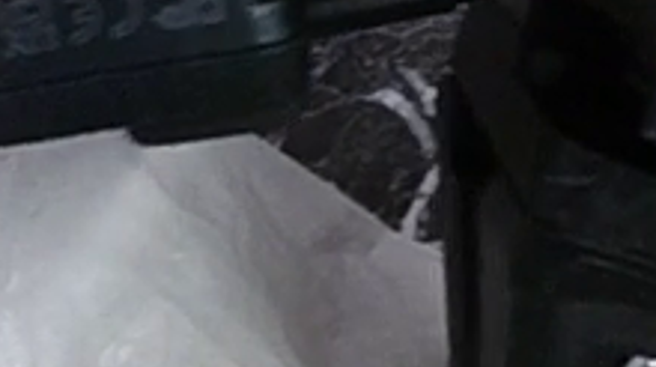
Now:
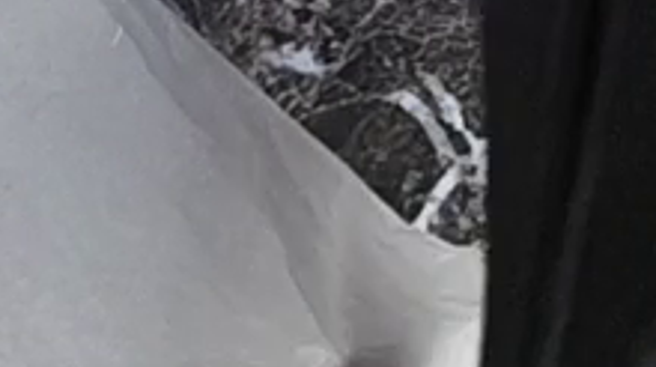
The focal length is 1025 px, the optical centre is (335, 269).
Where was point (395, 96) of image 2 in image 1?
[378, 95]
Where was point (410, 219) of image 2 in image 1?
[398, 222]
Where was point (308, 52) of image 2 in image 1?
hidden
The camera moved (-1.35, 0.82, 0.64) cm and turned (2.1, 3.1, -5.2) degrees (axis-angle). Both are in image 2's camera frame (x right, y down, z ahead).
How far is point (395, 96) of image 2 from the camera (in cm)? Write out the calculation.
Match in image 1: (378, 95)
Lens distortion: small
Corrected for the turn = (378, 95) rotated by (-2.1, -3.1, 5.2) degrees = (336, 136)
Parallax in x = 336 - 395 = -59 px
Pixels from centre = 336 - 335 = 1 px
Depth = (focal length · move right - pixels from centre · move ahead) / parallax = (1025 · (-1.35) - 1 · 0.64) / (-59) = (-1383.75 - 0.64) / (-59) = -1384.39 / (-59) = 23.5 cm
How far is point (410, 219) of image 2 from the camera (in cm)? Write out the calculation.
Match in image 1: (398, 222)
Lens distortion: small
Corrected for the turn = (398, 222) rotated by (-2.1, -3.1, 5.2) degrees = (345, 263)
Parallax in x = 345 - 410 = -65 px
Pixels from centre = 345 - 335 = 10 px
Depth = (focal length · move right - pixels from centre · move ahead) / parallax = (1025 · (-1.35) - 10 · 0.64) / (-65) = (-1383.75 - 6.4) / (-65) = -1390.15 / (-65) = 21.4 cm
